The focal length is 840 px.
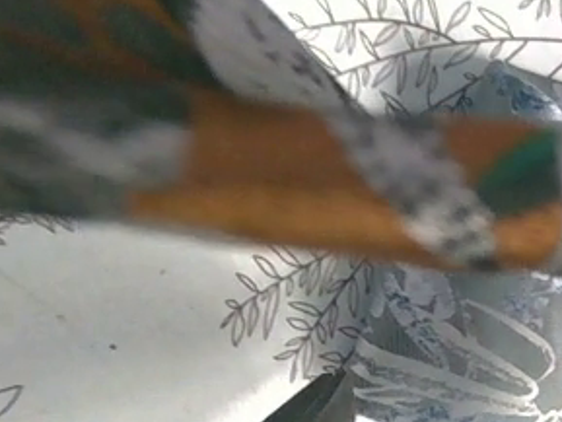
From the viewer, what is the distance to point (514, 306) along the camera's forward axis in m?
0.146

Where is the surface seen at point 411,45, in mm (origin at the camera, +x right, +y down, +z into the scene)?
(25, -32, 163)

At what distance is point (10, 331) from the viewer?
13.9 centimetres

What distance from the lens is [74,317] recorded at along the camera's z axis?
14.3 centimetres

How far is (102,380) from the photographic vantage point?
146 mm

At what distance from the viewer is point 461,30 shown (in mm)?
167

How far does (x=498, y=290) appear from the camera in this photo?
146mm

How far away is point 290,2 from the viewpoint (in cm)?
15.0

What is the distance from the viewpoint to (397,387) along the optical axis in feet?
0.523

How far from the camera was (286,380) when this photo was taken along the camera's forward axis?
0.162m
